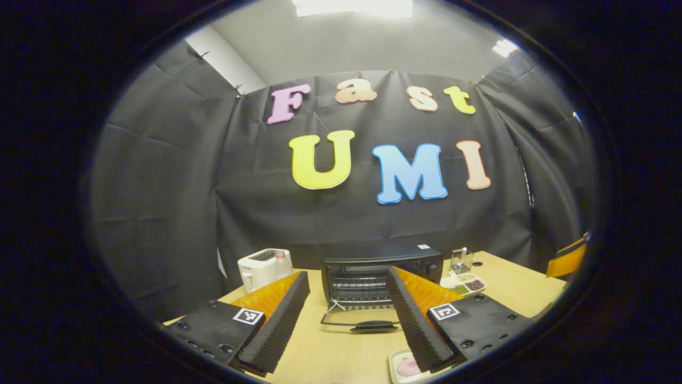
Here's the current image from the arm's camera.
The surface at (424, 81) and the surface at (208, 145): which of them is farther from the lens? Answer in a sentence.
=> Seen from the camera, of the surface at (424, 81) and the surface at (208, 145) the further one is the surface at (424, 81).
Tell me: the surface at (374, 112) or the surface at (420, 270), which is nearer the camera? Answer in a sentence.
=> Comparing how far the surface at (374, 112) and the surface at (420, 270) are from the camera, the nearer is the surface at (420, 270).
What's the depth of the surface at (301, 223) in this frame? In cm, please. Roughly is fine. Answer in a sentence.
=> The surface at (301, 223) is at a depth of 80cm.
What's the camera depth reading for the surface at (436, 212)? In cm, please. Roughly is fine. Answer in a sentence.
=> The camera is separated from the surface at (436, 212) by 74cm.
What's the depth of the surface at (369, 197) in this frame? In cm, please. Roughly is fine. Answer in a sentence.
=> The surface at (369, 197) is at a depth of 79cm.
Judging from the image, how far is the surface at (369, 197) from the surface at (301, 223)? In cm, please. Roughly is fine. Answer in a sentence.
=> Going straight from the surface at (369, 197) to the surface at (301, 223) covers 36cm.
